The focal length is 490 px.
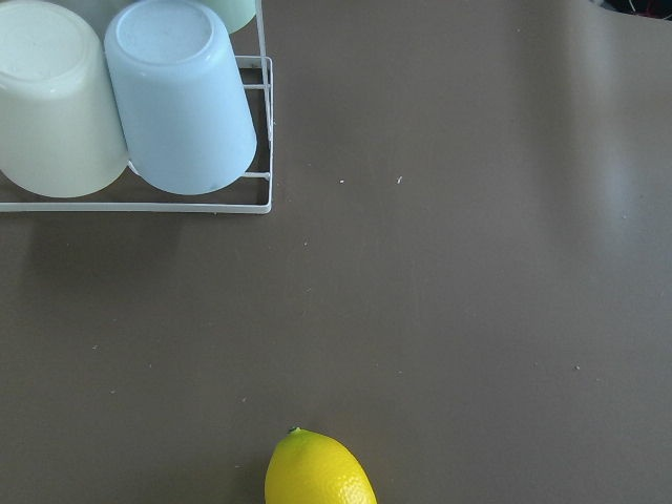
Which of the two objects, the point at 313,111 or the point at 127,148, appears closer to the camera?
the point at 127,148

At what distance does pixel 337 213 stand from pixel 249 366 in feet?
0.441

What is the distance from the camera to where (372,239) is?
38.4cm

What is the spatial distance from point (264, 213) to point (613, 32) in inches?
14.70

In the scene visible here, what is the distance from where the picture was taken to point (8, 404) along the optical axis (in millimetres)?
328

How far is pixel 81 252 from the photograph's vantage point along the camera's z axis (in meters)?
0.359

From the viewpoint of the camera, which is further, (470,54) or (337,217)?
(470,54)

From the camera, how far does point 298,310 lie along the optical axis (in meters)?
0.364

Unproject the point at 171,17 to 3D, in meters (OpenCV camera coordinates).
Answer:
(-0.079, -0.114, 0.235)

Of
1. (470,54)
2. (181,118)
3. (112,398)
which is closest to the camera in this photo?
(181,118)

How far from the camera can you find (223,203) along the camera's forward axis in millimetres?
380

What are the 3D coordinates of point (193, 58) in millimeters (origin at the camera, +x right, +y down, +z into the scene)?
(-66, -91, 227)

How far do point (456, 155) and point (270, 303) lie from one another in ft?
0.646

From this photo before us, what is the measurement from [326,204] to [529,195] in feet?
0.559

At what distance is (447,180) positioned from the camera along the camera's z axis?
40.3 cm

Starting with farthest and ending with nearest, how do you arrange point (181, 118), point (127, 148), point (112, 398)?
point (112, 398) → point (127, 148) → point (181, 118)

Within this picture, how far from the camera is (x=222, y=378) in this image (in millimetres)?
346

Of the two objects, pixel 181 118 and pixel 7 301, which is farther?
pixel 7 301

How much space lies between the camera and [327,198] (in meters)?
0.389

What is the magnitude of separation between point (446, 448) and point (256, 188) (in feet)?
0.790

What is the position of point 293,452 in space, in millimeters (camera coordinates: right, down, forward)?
(-26, 118, 293)

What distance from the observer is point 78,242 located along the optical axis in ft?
1.183

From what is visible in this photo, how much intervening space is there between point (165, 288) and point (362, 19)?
28.8cm
